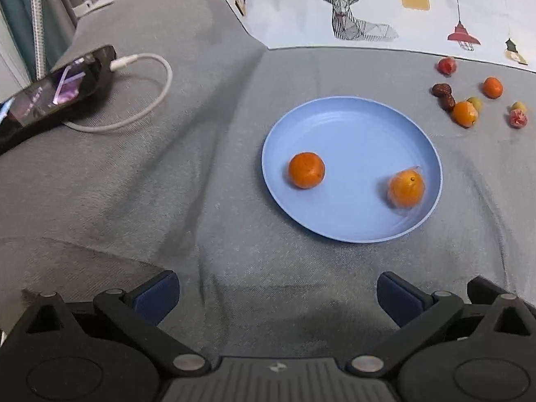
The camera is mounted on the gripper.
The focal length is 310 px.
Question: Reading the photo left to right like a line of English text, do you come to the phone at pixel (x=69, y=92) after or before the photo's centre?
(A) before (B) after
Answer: (A) before

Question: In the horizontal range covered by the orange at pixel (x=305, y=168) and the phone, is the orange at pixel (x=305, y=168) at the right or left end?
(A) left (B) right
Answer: (B) right

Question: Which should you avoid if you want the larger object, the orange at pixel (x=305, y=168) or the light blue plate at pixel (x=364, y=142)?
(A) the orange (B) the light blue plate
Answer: (A) the orange

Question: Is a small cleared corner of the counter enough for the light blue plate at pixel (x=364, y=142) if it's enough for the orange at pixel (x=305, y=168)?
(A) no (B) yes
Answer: (A) no

